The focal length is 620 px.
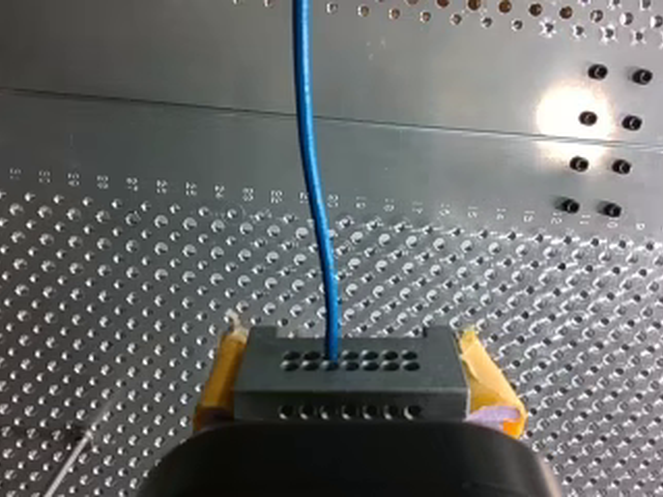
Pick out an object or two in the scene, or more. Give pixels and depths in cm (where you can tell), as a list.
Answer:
- cable (313, 195)
- connector (351, 392)
- worktop (85, 270): 45.4 cm

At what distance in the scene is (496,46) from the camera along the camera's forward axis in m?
0.410

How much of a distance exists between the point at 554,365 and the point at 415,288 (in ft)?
0.413

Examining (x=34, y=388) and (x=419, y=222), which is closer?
(x=419, y=222)

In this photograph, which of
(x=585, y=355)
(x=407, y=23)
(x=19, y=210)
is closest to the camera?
(x=407, y=23)

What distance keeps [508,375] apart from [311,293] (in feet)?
0.544

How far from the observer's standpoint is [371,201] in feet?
1.443

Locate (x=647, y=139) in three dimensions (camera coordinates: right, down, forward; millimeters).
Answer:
(216, -74, 427)

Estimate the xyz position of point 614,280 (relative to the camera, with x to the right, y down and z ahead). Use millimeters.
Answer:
(207, 24, 456)

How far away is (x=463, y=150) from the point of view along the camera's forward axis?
1.408 ft

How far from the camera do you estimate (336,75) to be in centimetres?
41.6

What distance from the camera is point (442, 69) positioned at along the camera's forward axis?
41.4cm

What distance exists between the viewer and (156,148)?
430mm

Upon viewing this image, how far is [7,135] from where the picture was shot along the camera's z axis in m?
0.428

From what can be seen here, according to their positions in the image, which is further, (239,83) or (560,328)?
(560,328)

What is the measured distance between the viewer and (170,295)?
460mm

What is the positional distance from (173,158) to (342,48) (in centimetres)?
13.6

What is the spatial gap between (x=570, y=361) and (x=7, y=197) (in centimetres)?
42.8
